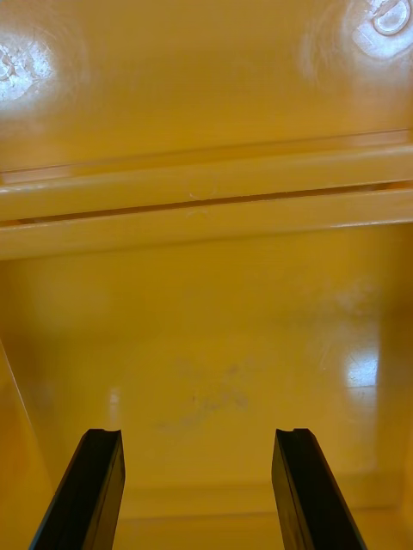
A string stretched from the point at (379, 39) to the point at (128, 538) would measure 0.41 meters.
For the point at (219, 187) versus the point at (128, 538), the deeper object is the point at (128, 538).
Relative to the camera, the point at (379, 39) sits at a depth of 0.18 meters.
The camera sees the point at (126, 332) at a depth of 0.24 meters.
